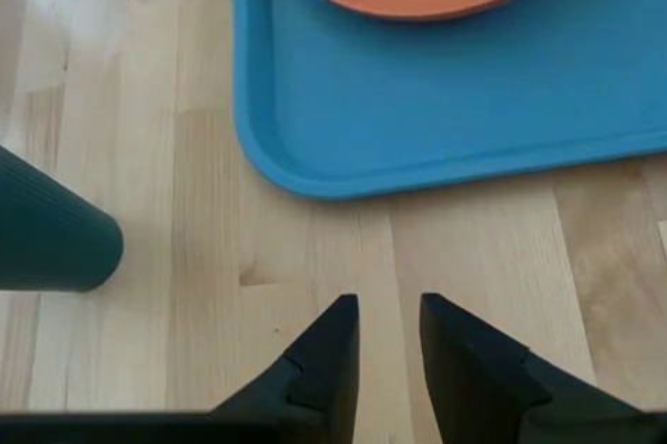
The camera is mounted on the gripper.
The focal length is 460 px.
**Gripper aimed at the tray seen at column 491, row 111, within 1.2 in? Reply YES or NO.**
NO

**What is the depth gap between the gripper fingertips and the cup seen at column 0, row 209, along the approach direction only in inches? A rough figure will do.**
Roughly 4 in.

**What is the projected distance from the fingertips to the tray seen at column 491, row 111 along the approach direction in inches? A rough figure will do.**
Looks like 7 in.

